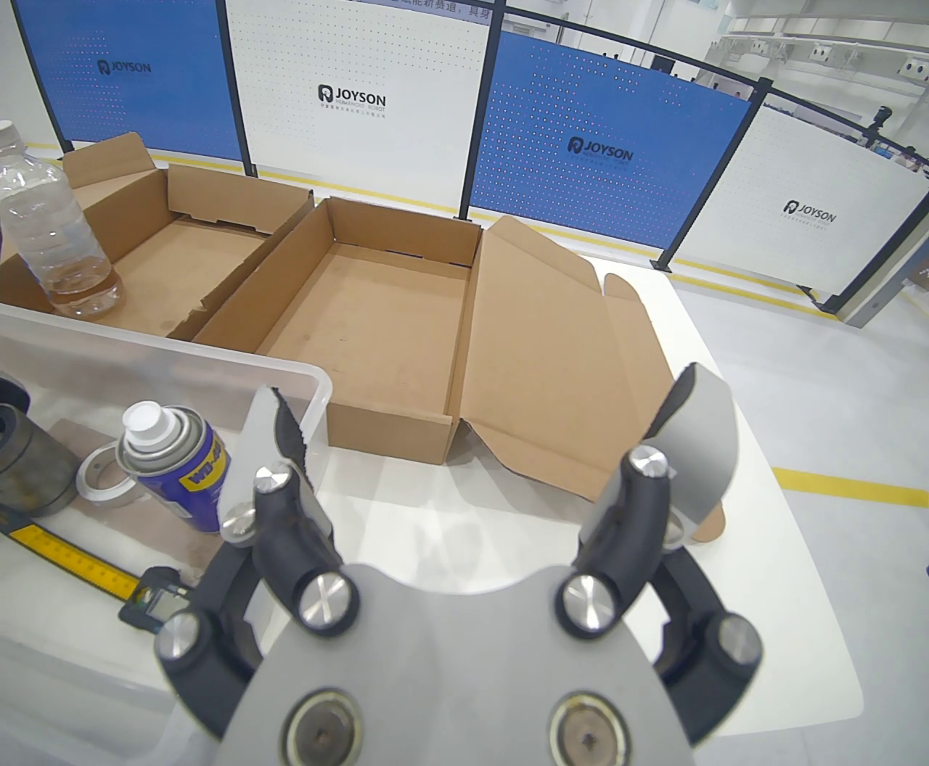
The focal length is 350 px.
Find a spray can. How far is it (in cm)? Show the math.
Position in the image: (169, 447)
Edges: (152, 493), (210, 425)
Size in pixels = √((210 - 152)² + (493 - 425)²) = 89 px
Physical size ≈ 4.6 cm
Distance = focal length × physical size / size in pixels = 350 × 4.6 / 89 = 18.1 cm
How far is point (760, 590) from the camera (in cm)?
26.7
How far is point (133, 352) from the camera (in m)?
0.225
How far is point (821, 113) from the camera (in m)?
1.745
